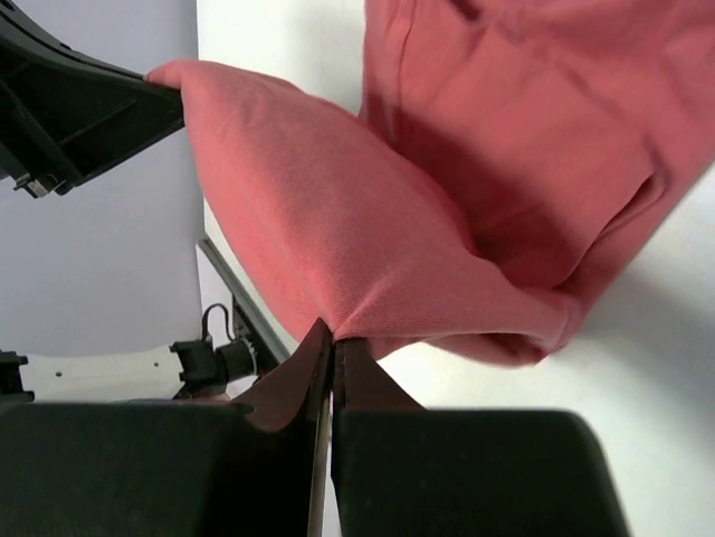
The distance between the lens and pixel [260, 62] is 51.1 centimetres.
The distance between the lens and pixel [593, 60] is 21.0 centimetres.
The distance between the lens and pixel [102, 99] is 24.3 centimetres.
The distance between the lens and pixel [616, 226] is 21.7 centimetres.
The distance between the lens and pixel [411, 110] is 31.9 centimetres.
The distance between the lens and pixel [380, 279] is 14.7 centimetres.
